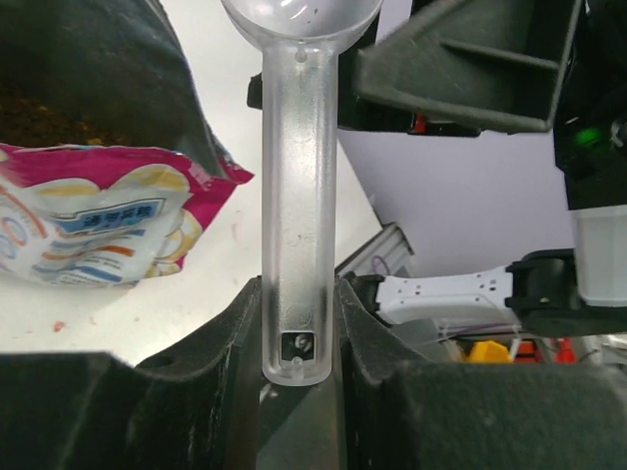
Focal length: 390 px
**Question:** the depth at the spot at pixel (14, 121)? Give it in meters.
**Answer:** 0.384 m

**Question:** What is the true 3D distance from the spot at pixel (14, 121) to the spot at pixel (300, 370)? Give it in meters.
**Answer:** 0.411 m

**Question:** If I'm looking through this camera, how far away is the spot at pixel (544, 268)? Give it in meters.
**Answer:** 0.449 m

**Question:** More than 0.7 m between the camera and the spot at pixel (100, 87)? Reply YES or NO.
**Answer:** NO

